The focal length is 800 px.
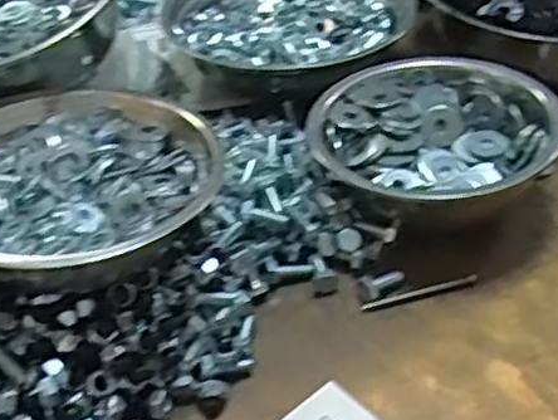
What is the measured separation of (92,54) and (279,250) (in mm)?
212

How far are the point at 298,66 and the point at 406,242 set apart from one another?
0.691ft

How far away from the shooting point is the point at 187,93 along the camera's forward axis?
721 millimetres

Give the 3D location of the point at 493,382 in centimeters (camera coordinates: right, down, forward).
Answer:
(12.8, 10.3, 47.9)

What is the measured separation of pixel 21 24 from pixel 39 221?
22.0cm

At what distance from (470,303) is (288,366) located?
12.9 centimetres

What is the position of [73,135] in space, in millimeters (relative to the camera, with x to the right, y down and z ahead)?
(-136, -50, 528)

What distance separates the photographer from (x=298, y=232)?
21.91 inches

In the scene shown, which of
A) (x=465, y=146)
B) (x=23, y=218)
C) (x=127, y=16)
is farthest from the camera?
(x=127, y=16)

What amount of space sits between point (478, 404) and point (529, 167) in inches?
6.82

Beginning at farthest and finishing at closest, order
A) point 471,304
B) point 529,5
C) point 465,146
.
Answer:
point 529,5 → point 465,146 → point 471,304

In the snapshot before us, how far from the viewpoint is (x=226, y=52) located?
2.266 ft

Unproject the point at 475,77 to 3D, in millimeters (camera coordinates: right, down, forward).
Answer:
(151, -102, 617)

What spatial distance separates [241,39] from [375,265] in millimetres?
269

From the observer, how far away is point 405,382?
1.576ft

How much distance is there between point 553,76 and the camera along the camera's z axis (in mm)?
670

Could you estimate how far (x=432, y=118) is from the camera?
1.948ft

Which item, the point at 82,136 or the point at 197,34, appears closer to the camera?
the point at 82,136

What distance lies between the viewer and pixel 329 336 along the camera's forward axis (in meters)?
0.508

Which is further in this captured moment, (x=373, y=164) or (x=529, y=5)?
(x=529, y=5)

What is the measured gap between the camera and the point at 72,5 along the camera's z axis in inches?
25.96

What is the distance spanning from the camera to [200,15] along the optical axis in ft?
2.496

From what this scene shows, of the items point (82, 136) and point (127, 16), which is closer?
point (82, 136)
